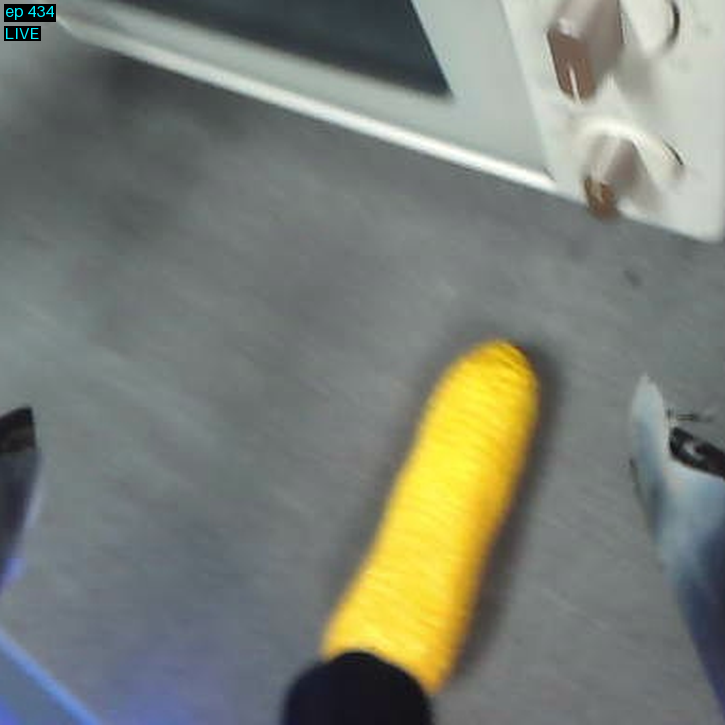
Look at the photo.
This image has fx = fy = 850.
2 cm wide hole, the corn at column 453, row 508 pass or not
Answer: no
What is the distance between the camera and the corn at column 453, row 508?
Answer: 30.4 cm
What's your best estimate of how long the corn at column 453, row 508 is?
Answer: 12.2 cm
